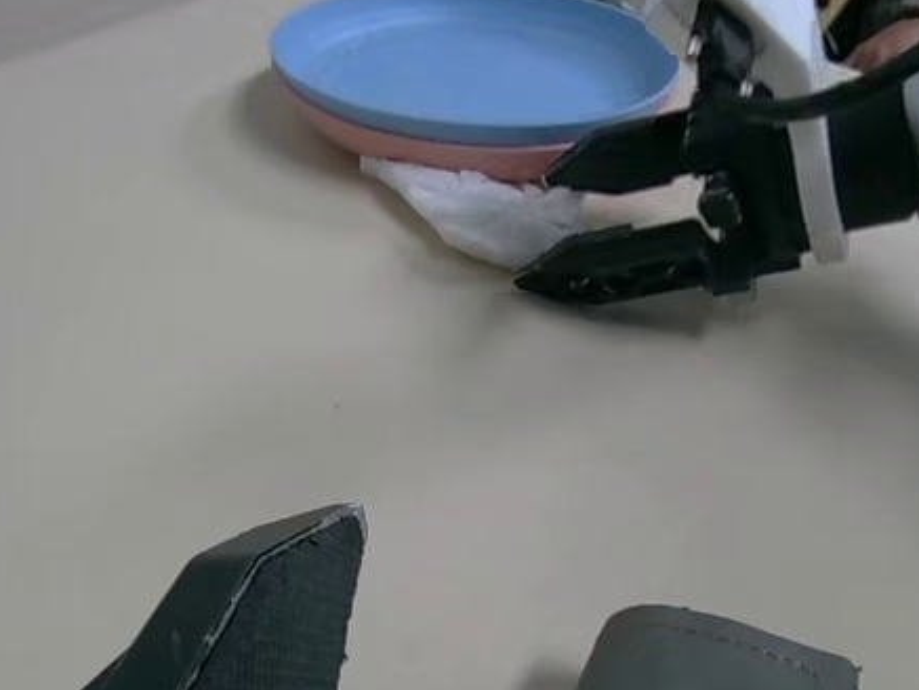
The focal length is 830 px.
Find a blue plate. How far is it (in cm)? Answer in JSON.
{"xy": [455, 43], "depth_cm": 44.9}
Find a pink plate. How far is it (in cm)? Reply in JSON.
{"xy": [520, 165], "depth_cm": 34.2}
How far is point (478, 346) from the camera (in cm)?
28.4
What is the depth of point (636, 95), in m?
0.412
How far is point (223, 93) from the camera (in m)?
0.405
